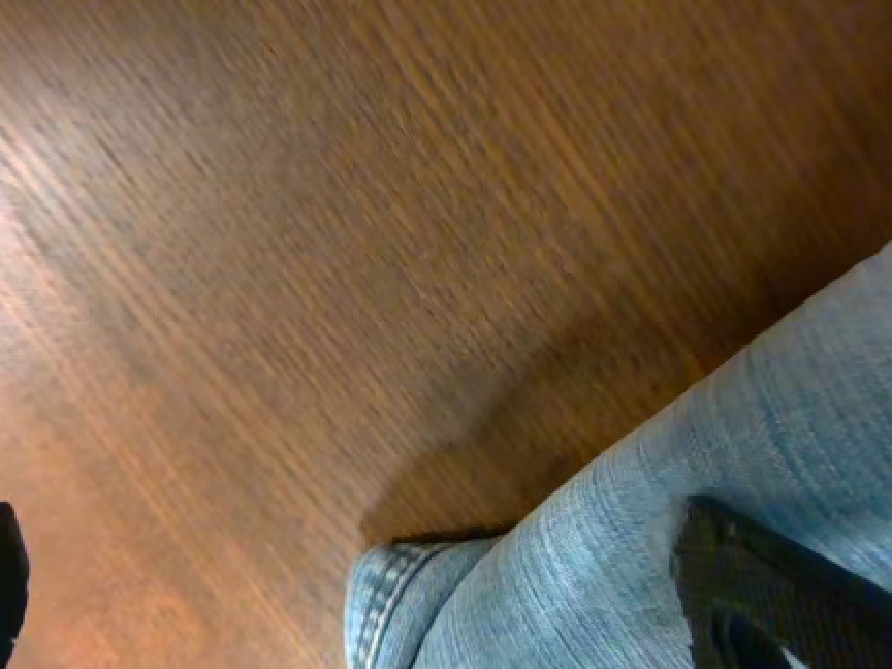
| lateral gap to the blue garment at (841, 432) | 6.5 cm to the right |
